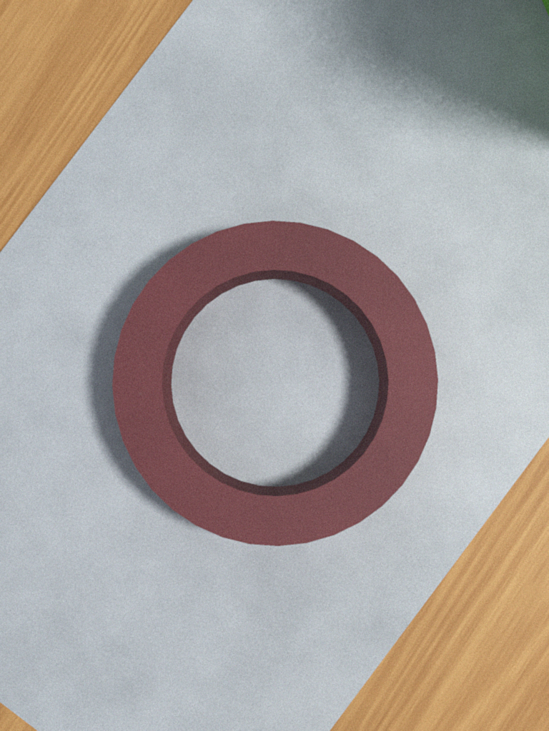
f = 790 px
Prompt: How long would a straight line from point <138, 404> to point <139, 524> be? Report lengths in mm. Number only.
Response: 51

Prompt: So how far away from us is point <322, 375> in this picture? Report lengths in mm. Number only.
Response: 288

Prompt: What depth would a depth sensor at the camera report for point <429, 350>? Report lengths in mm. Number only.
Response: 264

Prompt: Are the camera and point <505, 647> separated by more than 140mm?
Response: yes

